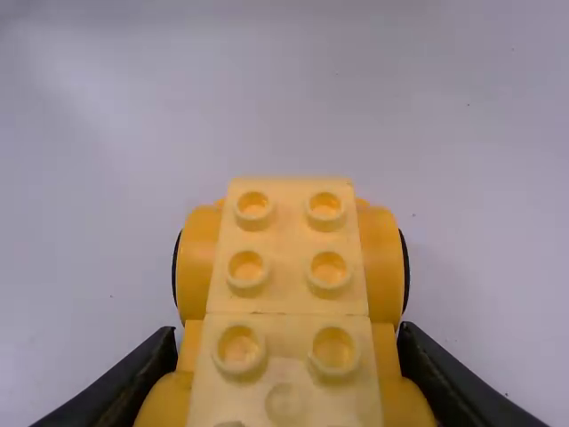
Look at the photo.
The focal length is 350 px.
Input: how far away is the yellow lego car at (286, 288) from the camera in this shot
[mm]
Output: 68
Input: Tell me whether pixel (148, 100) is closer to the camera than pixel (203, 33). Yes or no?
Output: Yes.
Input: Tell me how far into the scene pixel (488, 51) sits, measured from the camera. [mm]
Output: 188
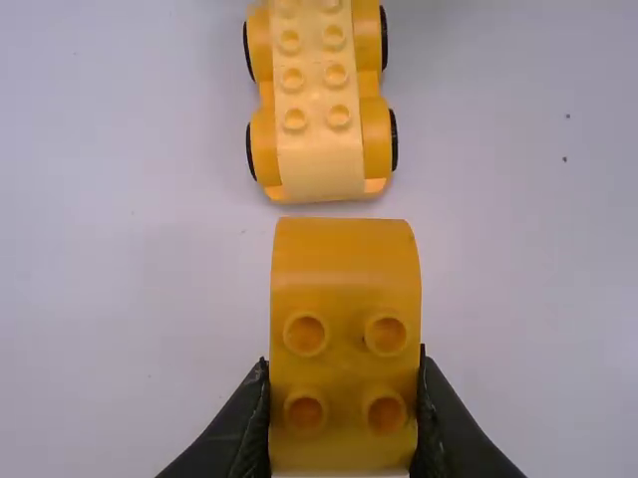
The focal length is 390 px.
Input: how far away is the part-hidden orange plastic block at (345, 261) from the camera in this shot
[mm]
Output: 83
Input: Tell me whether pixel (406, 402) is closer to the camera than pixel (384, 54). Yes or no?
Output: Yes.
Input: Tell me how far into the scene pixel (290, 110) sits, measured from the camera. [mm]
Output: 143
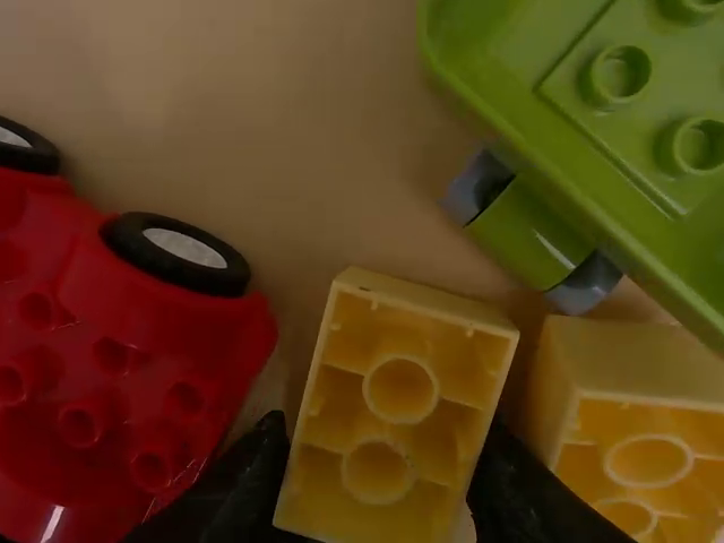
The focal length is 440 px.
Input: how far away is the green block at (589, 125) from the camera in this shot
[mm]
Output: 68
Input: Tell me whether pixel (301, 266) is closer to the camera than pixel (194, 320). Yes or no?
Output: No.
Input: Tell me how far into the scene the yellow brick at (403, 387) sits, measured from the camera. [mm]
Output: 78
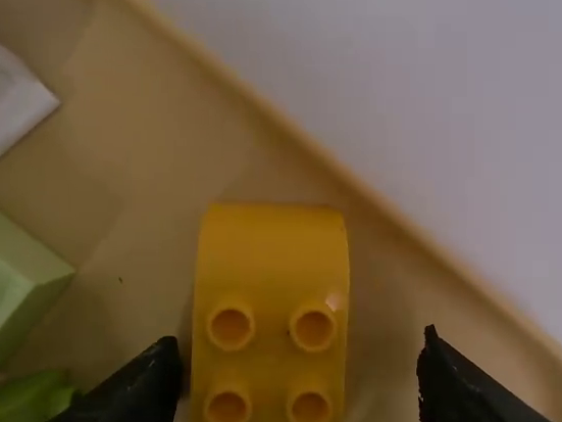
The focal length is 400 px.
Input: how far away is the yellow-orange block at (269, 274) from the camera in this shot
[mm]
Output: 81
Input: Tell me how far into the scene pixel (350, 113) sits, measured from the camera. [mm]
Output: 103
